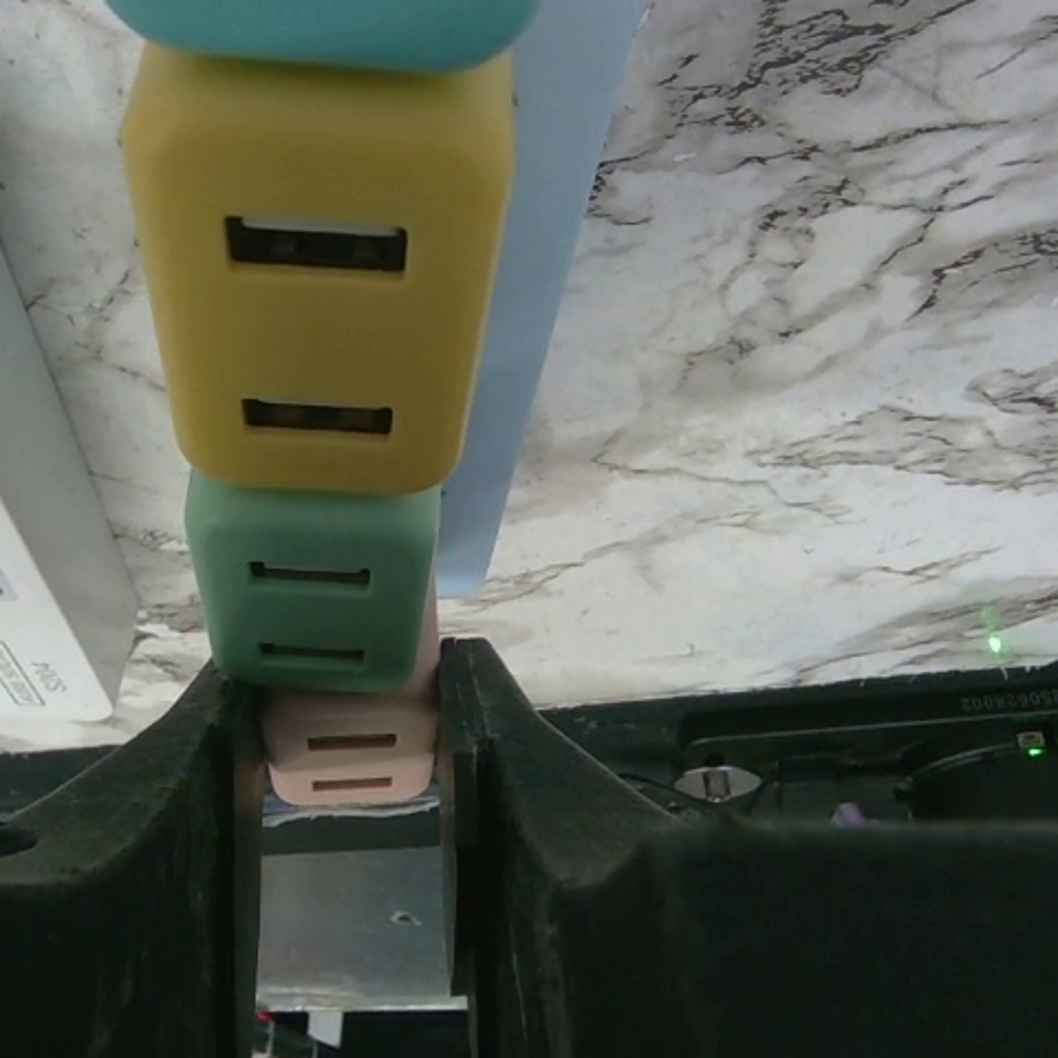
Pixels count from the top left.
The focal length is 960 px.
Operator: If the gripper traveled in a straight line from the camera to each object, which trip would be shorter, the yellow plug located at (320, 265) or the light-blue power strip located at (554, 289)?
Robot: the yellow plug
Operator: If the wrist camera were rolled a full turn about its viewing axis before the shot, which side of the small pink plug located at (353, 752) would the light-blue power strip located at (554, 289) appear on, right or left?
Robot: right
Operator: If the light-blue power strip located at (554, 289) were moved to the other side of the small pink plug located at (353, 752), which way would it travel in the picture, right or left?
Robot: left
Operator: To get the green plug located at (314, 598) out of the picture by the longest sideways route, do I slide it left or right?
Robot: right
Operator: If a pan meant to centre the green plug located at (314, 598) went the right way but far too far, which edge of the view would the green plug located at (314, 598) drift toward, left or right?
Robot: right
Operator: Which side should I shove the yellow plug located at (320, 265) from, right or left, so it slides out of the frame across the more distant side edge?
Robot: left
